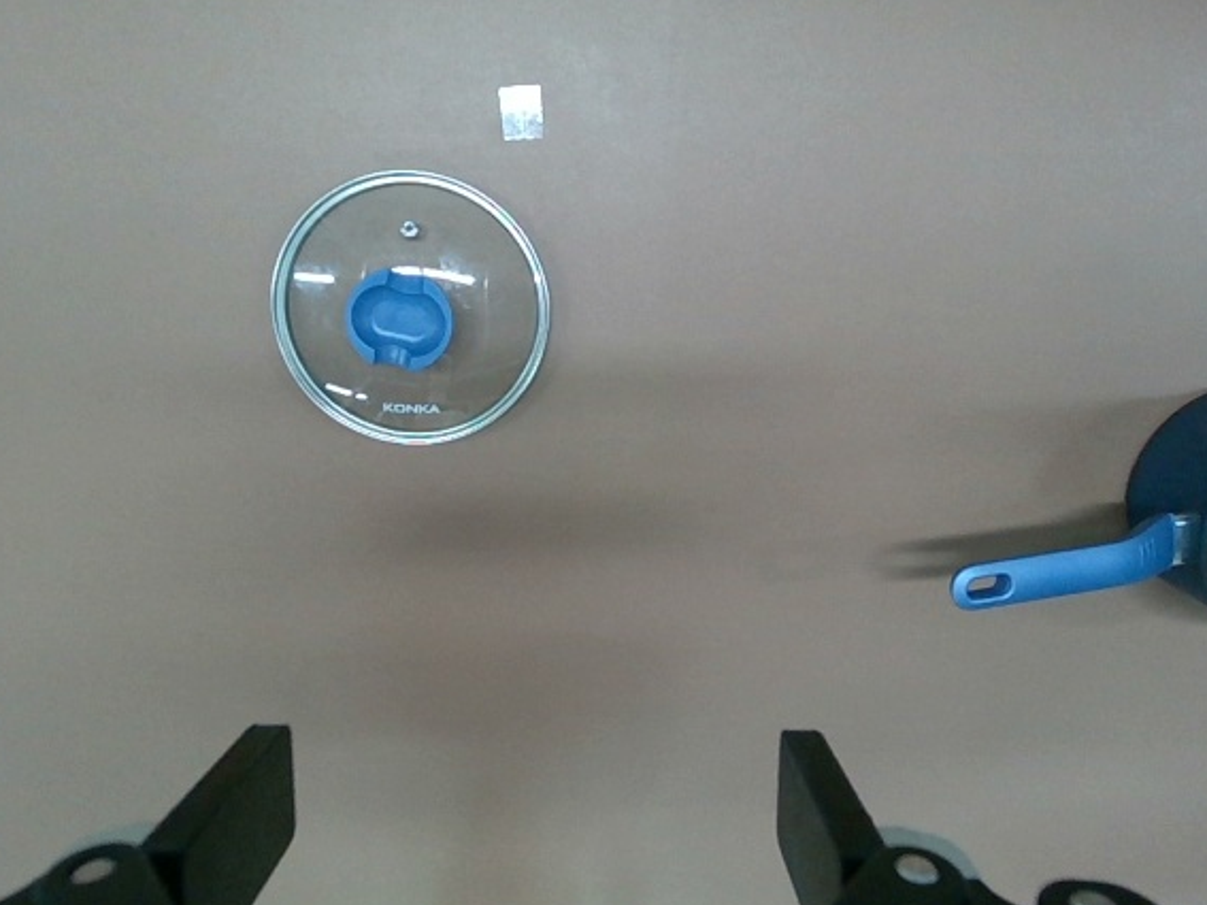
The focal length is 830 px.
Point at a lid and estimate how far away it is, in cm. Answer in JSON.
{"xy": [409, 333], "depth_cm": 47.5}
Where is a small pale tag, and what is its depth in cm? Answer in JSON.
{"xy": [522, 118], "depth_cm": 49.7}
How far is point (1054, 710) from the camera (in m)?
0.631
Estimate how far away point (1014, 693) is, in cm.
62.4
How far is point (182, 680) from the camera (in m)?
0.576
